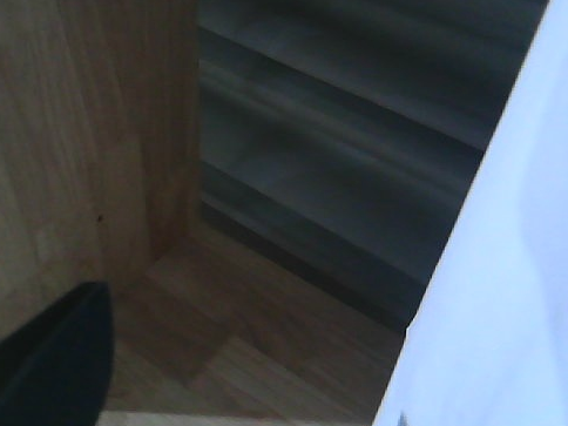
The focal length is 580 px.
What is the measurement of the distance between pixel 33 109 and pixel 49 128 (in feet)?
0.074

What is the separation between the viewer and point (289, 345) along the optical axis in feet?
1.991

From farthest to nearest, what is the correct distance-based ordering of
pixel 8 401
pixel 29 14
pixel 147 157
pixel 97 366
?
1. pixel 147 157
2. pixel 29 14
3. pixel 97 366
4. pixel 8 401

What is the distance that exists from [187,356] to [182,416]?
57mm

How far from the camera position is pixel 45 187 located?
1.419 ft

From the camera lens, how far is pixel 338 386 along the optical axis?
23.13 inches

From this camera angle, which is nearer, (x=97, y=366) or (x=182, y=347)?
(x=97, y=366)

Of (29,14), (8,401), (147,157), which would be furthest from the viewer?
(147,157)

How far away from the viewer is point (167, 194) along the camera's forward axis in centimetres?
57.9

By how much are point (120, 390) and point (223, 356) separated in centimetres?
10.1

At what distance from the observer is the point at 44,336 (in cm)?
9.5

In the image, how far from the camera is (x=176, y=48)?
1.545 ft

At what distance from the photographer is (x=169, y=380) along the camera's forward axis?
0.560 metres

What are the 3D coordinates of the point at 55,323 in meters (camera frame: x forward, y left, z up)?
(0.099, 0.038, -0.018)

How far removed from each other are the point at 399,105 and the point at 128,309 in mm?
344

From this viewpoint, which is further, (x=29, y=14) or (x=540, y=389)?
(x=29, y=14)

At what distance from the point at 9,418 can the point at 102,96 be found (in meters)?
0.378

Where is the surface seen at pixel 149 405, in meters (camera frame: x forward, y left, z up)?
(0.543, 0.123, -0.175)

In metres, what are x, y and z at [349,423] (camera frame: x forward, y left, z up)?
(0.566, -0.062, -0.199)

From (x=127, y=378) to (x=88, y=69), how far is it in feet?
0.968

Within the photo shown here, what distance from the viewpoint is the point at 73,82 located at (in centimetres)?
40.1

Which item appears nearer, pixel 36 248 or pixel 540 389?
pixel 540 389

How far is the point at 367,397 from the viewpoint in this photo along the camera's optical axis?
58.5 centimetres
